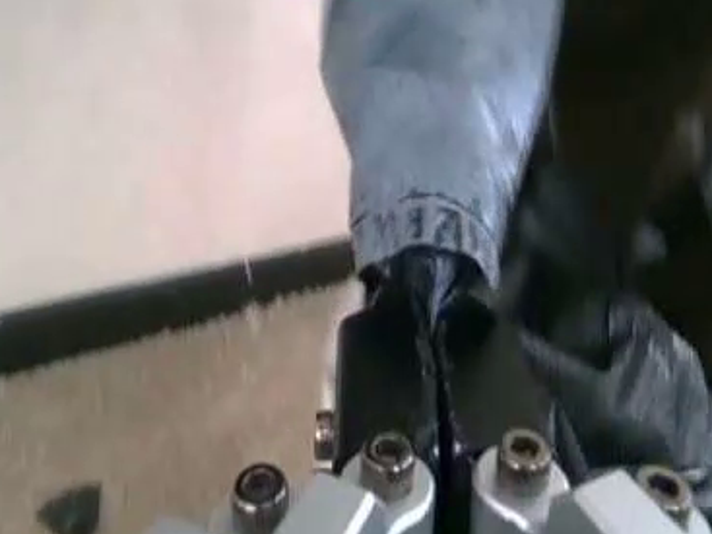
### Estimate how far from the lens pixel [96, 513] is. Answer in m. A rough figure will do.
0.49

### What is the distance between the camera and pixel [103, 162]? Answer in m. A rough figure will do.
0.50

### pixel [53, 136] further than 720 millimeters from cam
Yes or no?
no

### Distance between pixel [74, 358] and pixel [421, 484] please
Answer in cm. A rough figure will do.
55

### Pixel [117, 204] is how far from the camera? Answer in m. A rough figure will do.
0.53

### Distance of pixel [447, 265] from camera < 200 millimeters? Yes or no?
yes

